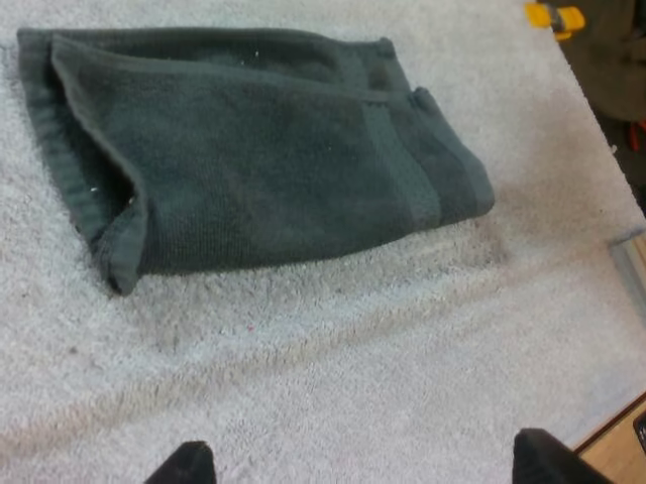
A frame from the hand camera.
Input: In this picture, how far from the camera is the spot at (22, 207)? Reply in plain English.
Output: I'd say 29.3 centimetres.
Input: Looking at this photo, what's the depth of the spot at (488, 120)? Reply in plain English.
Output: Around 55.1 centimetres.
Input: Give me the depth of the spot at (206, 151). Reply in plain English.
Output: I'd estimate 35.7 centimetres.
